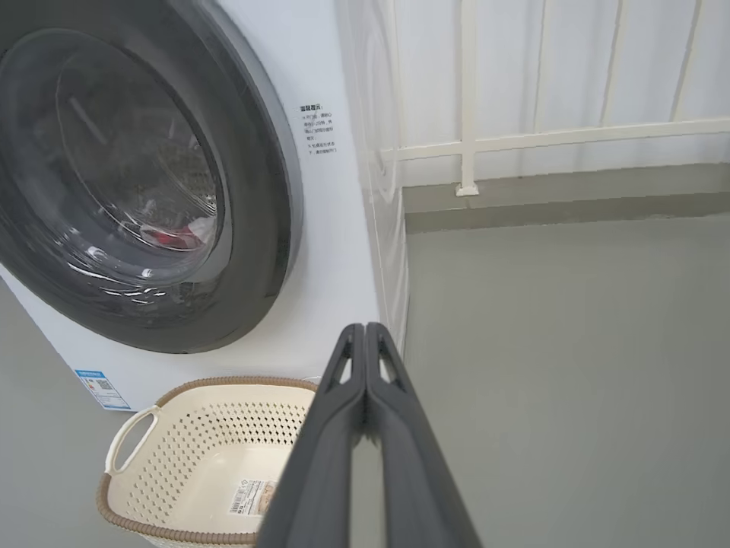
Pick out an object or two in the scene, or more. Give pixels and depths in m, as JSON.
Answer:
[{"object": "white railing", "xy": [550, 133], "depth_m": 1.196}]

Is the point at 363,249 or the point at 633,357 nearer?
the point at 363,249

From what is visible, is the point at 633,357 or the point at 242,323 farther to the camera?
the point at 633,357

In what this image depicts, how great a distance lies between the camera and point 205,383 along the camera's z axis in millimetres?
595

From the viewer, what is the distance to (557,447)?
1.824ft

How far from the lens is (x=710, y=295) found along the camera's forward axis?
78.5cm

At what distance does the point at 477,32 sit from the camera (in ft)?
3.609

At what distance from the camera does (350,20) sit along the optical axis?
0.364 meters

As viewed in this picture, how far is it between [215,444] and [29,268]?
0.391 m

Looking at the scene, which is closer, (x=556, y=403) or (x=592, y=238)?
(x=556, y=403)

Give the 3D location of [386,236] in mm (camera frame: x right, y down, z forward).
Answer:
(32, -55, 565)

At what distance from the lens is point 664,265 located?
90.3 cm

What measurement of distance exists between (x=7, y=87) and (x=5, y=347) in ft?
3.267

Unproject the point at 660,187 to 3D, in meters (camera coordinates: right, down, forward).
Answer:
(0.904, -0.264, 1.160)

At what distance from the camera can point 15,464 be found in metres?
0.676

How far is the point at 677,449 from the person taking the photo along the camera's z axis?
1.729 ft

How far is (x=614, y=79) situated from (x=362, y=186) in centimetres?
110.8

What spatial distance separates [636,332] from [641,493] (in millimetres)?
342
